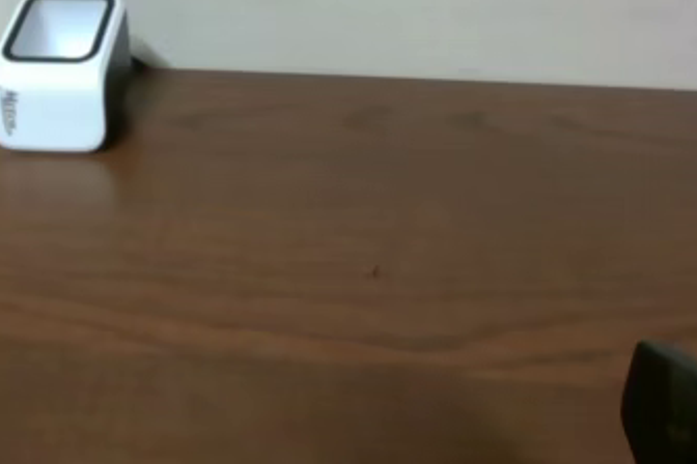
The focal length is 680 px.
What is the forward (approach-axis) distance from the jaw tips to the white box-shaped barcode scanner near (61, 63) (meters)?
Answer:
0.380
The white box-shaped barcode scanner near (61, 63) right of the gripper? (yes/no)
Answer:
no
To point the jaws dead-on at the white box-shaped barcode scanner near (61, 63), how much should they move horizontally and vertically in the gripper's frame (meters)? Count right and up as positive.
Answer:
(-0.146, -0.053)
